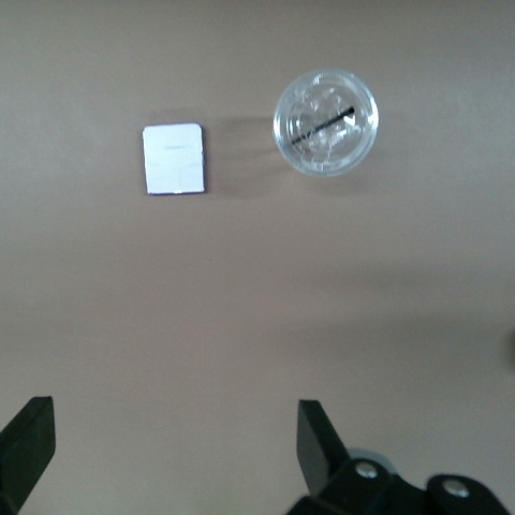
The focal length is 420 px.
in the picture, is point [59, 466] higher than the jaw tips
no
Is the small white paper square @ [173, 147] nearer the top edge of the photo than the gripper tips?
yes
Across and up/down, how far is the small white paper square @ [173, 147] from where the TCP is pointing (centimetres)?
left: 2.9, up: 15.7
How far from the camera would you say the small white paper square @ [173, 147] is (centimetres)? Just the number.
52.2
